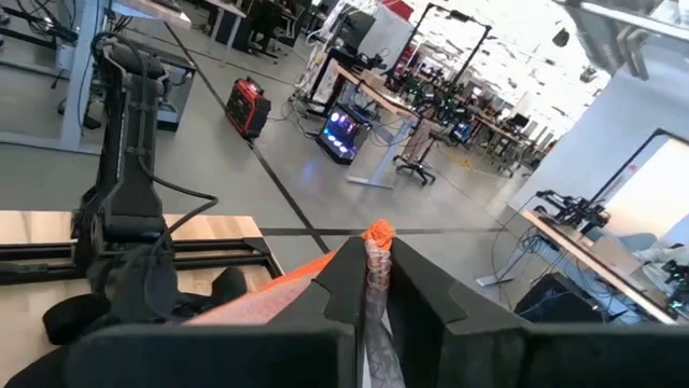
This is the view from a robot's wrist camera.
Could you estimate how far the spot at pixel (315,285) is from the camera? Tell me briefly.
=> Roughly 0.07 metres.
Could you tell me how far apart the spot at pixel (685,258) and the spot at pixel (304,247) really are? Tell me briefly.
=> About 2.93 metres apart.
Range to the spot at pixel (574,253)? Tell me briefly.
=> 2.52 metres, roughly.
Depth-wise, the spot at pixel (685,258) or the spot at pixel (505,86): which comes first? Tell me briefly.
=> The spot at pixel (685,258) is in front.
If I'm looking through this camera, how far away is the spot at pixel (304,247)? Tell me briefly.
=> About 2.44 metres from the camera.
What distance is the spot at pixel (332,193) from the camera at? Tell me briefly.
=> The depth is 3.27 metres.
